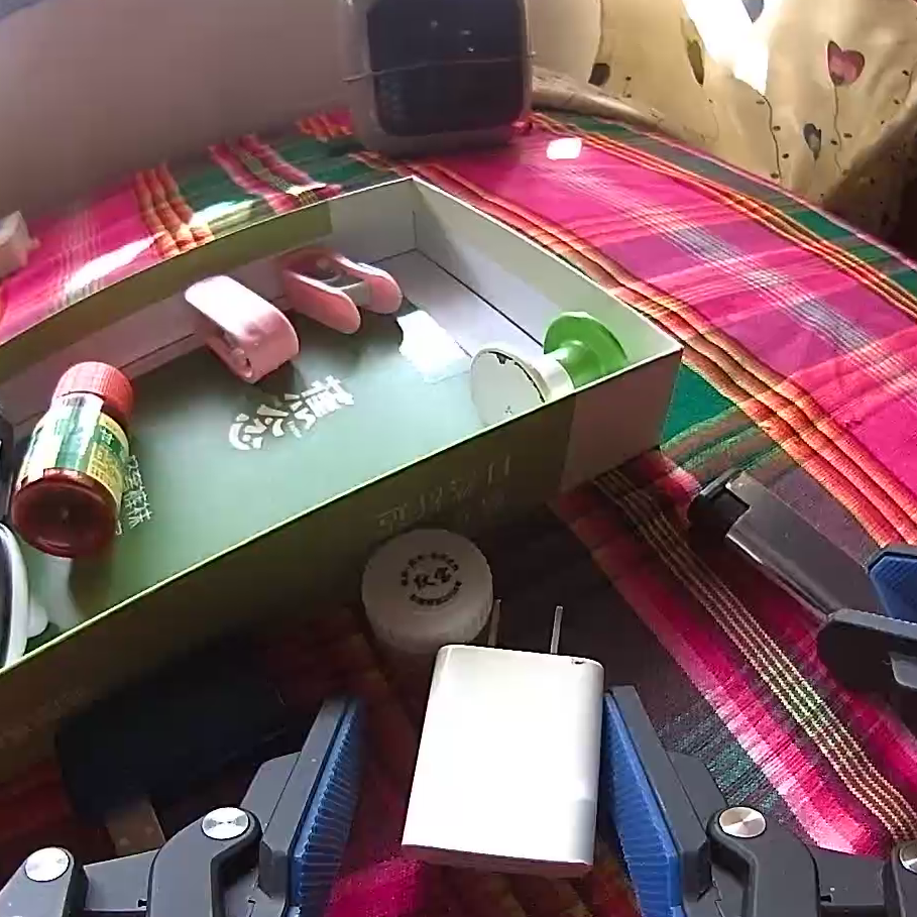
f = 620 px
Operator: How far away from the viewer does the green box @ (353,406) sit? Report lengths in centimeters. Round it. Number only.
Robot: 18
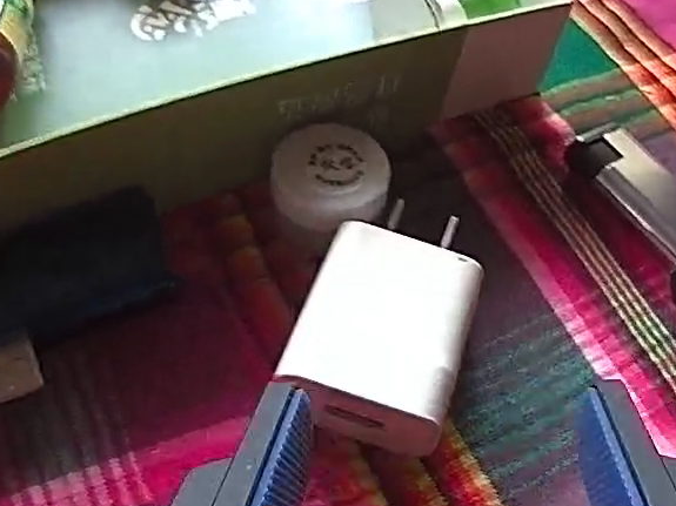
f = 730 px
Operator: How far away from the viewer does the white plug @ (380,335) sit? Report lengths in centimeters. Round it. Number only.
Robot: 14
